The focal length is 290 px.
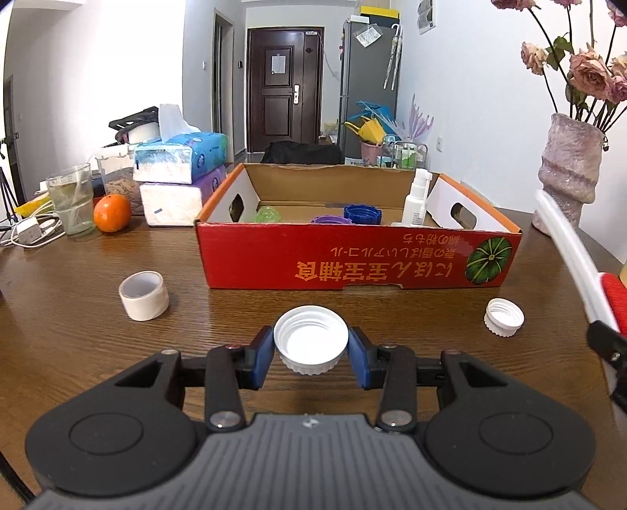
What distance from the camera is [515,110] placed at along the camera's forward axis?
0.843m

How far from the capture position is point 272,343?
0.422 feet

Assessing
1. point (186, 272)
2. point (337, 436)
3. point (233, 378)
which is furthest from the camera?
point (186, 272)

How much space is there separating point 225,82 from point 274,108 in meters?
1.053

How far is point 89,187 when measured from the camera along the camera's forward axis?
1.185 feet

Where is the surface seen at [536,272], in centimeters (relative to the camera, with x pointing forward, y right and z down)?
(32.1, 31.2, 1.6)

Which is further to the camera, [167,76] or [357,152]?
[357,152]

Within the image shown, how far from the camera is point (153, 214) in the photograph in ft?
1.246

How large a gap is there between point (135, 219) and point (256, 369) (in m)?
0.437

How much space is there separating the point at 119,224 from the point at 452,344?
452mm

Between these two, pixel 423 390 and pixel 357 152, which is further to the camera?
pixel 357 152

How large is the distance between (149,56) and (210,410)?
9.898ft

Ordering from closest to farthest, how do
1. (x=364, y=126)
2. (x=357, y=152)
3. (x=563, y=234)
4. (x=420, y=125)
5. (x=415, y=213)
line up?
(x=563, y=234) < (x=415, y=213) < (x=420, y=125) < (x=364, y=126) < (x=357, y=152)

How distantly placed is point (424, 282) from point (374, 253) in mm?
68

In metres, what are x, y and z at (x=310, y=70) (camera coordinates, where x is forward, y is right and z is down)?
(3.810, -0.026, -2.919)

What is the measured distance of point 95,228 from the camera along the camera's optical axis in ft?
1.280

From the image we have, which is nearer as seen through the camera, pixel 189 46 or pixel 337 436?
pixel 337 436

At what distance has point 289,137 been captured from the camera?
14.329ft

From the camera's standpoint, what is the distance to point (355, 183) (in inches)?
17.74

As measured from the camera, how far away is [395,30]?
2.131 meters

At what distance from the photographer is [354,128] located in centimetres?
250.3

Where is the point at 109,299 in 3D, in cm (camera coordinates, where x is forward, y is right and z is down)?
(25.0, -21.0, 3.9)

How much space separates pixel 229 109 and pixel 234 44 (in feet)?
3.352
